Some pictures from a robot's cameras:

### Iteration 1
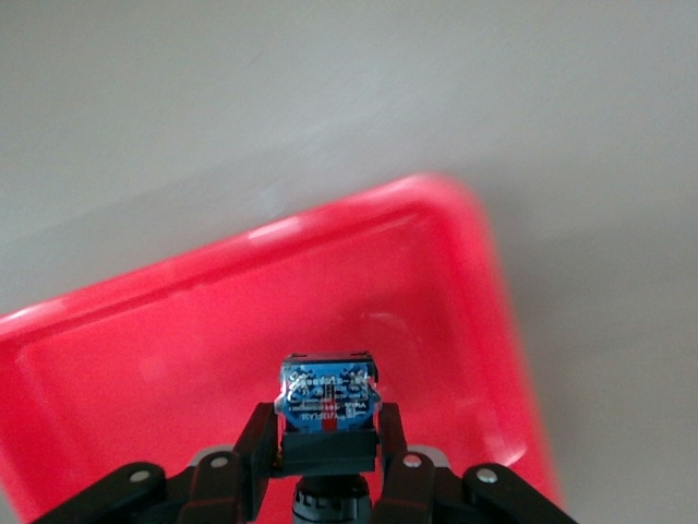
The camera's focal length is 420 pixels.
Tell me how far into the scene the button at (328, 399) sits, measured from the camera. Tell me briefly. Looks like 14.2cm.

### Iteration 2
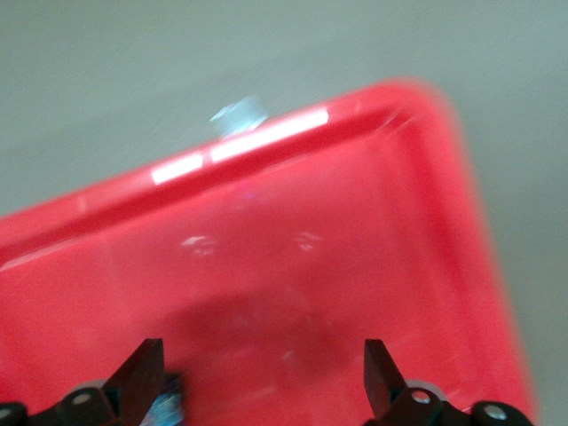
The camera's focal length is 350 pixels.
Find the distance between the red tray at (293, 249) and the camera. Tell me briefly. Estimated at 22.3cm.
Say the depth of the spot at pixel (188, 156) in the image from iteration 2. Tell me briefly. Its depth is about 19.1cm.
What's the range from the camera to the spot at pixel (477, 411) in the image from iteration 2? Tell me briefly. 9.7cm.

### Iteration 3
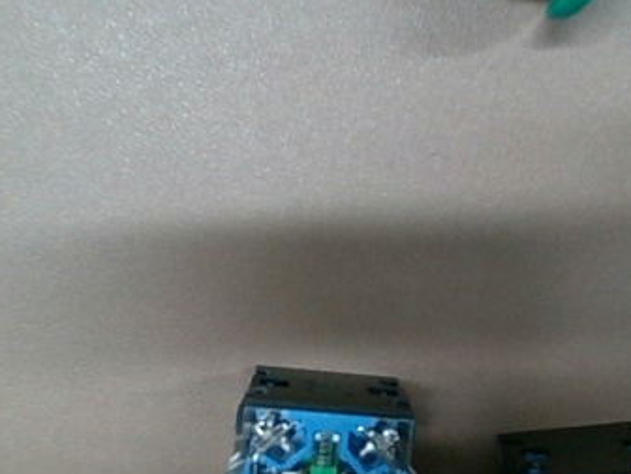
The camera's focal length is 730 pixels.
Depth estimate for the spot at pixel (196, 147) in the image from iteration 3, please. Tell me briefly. 15.8cm or so.
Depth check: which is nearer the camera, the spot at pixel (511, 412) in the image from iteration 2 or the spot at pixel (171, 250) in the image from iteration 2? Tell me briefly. The spot at pixel (511, 412) in the image from iteration 2 is the nearer one.
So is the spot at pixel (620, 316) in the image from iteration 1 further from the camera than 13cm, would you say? Yes
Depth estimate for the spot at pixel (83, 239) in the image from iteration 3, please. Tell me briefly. Maybe 15.9cm.
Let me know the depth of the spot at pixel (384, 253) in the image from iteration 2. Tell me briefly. Somewhere near 22.9cm.
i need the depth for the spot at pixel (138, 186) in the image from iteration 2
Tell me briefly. I'd estimate 19.0cm.
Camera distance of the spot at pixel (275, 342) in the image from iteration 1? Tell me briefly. It's 27.2cm away.
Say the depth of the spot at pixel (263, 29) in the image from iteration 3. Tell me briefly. The camera is 15.6cm from the spot at pixel (263, 29) in the image from iteration 3.
